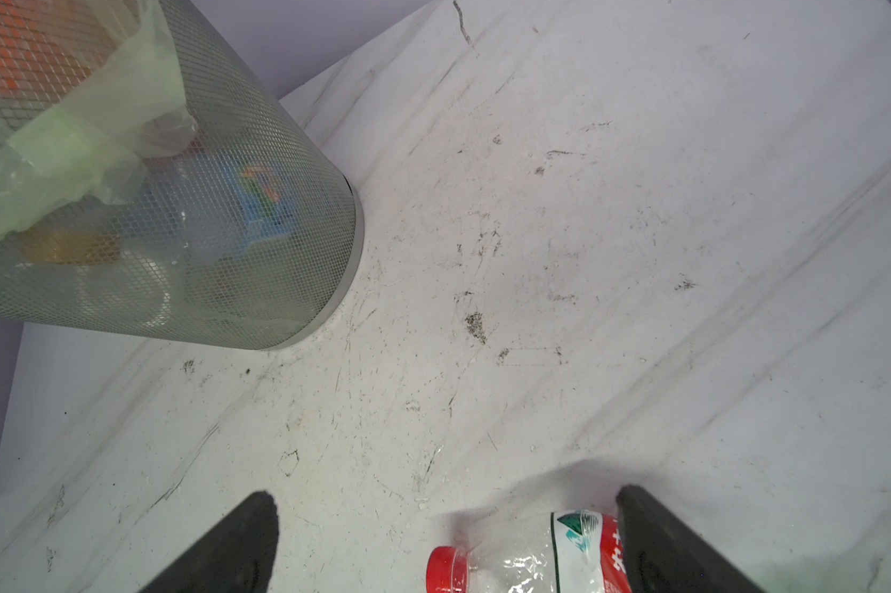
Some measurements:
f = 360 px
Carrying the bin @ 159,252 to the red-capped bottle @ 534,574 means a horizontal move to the right in the frame.
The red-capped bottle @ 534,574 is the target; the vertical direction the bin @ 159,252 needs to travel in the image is down.
